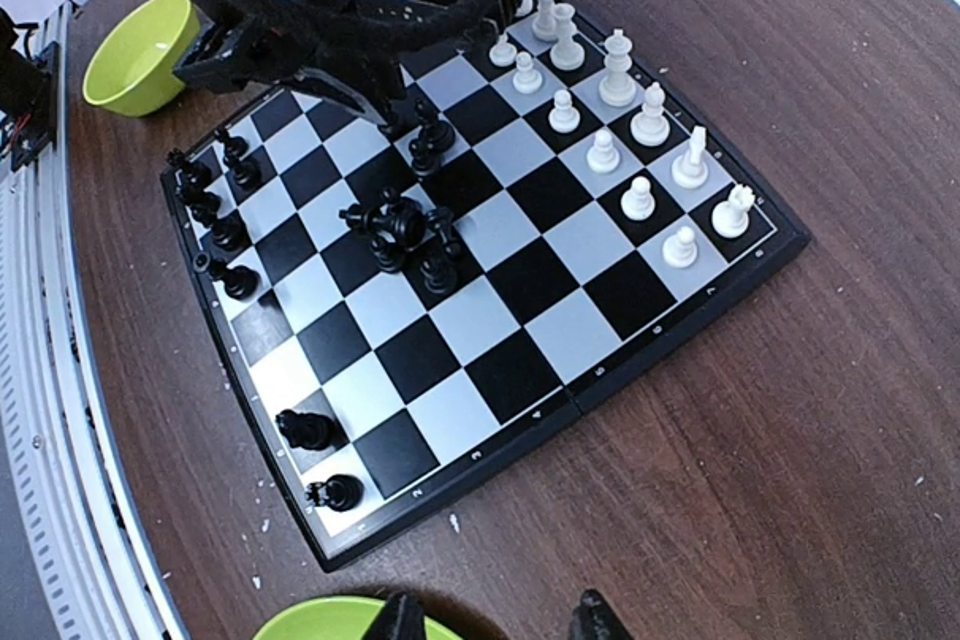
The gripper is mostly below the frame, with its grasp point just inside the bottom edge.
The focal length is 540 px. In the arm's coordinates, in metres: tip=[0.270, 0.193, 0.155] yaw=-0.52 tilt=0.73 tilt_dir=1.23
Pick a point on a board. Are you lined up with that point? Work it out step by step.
Board: pixel (441, 390)
Going straight down, the gripper lands at: (544, 542)
Offset right in the picture ≈ -0.044 m
Offset up in the picture ≈ 0.069 m
Picture right, in the arm's axes = (cos(yaw), sin(yaw)) = (cos(-0.52), sin(-0.52)) = (0.868, -0.497)
Picture up, in the arm's axes = (-sin(yaw), cos(yaw)) = (0.497, 0.868)
Move = offset right × picture right + offset up × picture up = -0.044 × (0.868, -0.497) + 0.069 × (0.497, 0.868) = (-0.004, 0.082) m
Goal = tip + move = (0.270, 0.193) + (-0.004, 0.082) = (0.266, 0.275) m
Length of the move = √((-0.004)² + 0.082²) = 0.082 m
Lined up (within 0.02 m)? 0.082 ≥ 0.02, so no
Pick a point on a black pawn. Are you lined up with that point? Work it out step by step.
Black pawn: pixel (308, 430)
Going straight down, the gripper lands at: (544, 542)
Offset right in the picture ≈ -0.104 m
Offset up in the picture ≈ 0.050 m
Picture right, in the arm's axes = (cos(yaw), sin(yaw)) = (cos(-0.52), sin(-0.52)) = (0.868, -0.497)
Picture up, in the arm's axes = (-sin(yaw), cos(yaw)) = (0.497, 0.868)
Move = offset right × picture right + offset up × picture up = -0.104 × (0.868, -0.497) + 0.050 × (0.497, 0.868) = (-0.065, 0.095) m
Goal = tip + move = (0.270, 0.193) + (-0.065, 0.095) = (0.205, 0.288) m
Length of the move = √((-0.065)² + 0.095²) = 0.115 m
Lined up (within 0.02 m)? 0.115 ≥ 0.02, so no
